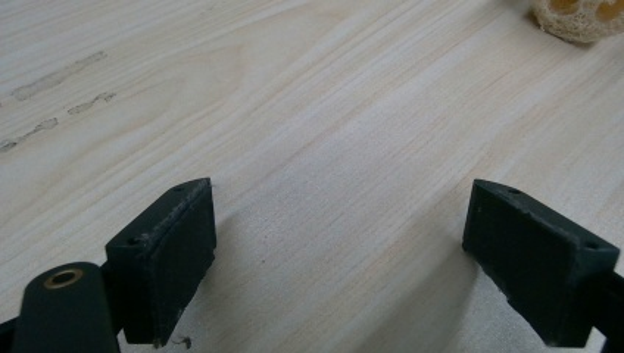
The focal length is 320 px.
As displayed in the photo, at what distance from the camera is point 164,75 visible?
0.473 ft

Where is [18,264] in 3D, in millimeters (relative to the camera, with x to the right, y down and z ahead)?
(-97, 29, 106)

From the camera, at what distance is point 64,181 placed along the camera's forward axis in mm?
120

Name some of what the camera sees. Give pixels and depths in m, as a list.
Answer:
- loofah roll [582, 16]: 0.145 m

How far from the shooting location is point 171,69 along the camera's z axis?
0.15 meters

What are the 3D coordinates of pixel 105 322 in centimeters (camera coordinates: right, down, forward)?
(-3.2, 2.3, 4.9)

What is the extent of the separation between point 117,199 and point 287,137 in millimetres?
67

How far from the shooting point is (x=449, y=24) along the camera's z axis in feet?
0.52

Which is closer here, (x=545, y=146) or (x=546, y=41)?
(x=545, y=146)

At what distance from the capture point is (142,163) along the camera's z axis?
0.403 feet

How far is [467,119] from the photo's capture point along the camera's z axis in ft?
0.43

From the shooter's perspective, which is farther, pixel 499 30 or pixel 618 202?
pixel 499 30

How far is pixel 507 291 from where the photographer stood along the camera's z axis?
7.5cm

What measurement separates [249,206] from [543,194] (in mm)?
107

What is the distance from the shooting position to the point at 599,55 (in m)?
0.15

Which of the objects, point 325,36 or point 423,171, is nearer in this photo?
point 423,171

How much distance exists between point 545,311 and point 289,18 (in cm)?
15.7

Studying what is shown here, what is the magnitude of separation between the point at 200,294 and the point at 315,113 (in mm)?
80
